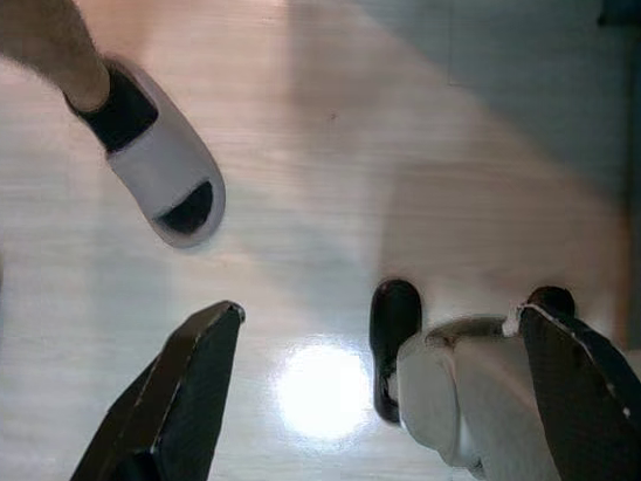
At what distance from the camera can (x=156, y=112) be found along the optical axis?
1.902 feet

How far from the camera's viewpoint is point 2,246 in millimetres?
632

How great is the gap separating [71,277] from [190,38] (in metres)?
0.348

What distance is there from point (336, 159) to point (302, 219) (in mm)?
90

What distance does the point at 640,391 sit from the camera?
0.239ft

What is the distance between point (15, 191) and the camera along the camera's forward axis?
2.059ft

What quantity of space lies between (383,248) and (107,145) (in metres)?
0.358

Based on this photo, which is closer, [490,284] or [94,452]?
[94,452]

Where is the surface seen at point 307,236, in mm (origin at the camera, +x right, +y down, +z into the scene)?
(-17, -4, 627)

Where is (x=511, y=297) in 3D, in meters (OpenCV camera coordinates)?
(0.256, 0.077, 0.625)

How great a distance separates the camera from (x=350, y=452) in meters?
0.634

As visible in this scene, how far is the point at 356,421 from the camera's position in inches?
24.91

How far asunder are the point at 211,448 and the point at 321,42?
620 millimetres

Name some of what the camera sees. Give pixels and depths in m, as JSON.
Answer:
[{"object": "grey-and-white slide sandal", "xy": [159, 162], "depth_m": 0.571}, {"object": "pale glossy floor", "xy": [318, 173], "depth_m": 0.629}]

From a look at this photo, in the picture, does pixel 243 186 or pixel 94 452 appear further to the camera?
pixel 243 186

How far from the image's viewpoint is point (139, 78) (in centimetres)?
60.4

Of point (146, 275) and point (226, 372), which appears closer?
point (226, 372)

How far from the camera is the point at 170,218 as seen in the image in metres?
0.596
